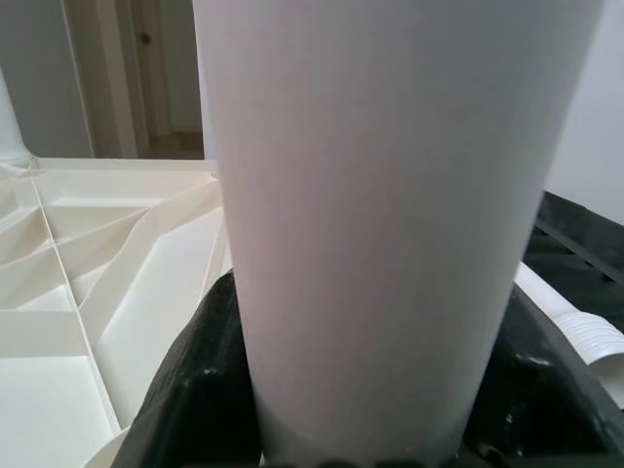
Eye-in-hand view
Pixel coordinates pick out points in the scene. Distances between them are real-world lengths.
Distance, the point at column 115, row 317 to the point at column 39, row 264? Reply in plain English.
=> Straight-line distance, the point at column 115, row 317 to the point at column 39, row 264: 9.4 centimeters.
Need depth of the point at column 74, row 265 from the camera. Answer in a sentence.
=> By my estimate, the point at column 74, row 265 is 29.5 centimeters from the camera.
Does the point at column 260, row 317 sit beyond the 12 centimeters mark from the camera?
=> No
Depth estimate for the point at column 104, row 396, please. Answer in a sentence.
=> Seen from the camera, the point at column 104, row 396 lies at a depth of 18.6 centimeters.
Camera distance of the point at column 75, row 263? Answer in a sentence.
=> The point at column 75, row 263 lies at roughly 29.7 centimeters from the camera.
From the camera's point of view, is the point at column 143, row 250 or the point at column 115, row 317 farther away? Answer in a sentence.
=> In this photo, of the point at column 115, row 317 and the point at column 143, row 250, the more distant one is the point at column 143, row 250.
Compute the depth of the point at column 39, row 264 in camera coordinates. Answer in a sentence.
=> The point at column 39, row 264 is at a depth of 28.3 centimeters.
